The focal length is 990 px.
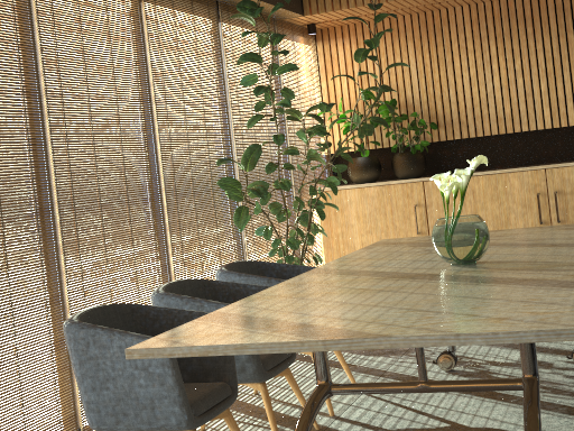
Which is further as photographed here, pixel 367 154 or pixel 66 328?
pixel 367 154

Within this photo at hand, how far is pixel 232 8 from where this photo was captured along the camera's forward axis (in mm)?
8979

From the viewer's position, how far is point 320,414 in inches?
242

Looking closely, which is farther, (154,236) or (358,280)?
(154,236)

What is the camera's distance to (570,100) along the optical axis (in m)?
10.5

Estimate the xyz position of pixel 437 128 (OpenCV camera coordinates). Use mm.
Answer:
(1658, -959, 10975)

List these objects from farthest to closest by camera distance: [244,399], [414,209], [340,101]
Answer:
[340,101], [414,209], [244,399]

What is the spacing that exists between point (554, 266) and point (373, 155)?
6.84 m

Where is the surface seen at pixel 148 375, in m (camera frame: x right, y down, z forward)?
(-0.61, 0.70, 4.41)

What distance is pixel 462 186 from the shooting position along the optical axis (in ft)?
16.6

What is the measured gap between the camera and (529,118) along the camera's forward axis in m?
10.6

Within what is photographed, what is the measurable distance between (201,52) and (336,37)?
10.9 feet

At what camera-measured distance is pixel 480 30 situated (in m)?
10.9

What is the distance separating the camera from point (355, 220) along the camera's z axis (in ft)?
35.1

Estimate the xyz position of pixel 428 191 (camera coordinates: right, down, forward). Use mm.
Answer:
(1476, -254, 10416)

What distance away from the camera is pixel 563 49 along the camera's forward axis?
10446 millimetres

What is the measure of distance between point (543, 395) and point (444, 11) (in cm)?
581

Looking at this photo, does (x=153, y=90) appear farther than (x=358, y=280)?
Yes

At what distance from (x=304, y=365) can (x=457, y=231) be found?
300cm

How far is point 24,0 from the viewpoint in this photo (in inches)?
229

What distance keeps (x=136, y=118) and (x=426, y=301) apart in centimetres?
361

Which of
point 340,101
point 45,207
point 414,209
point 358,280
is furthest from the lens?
point 340,101

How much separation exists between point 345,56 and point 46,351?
252 inches
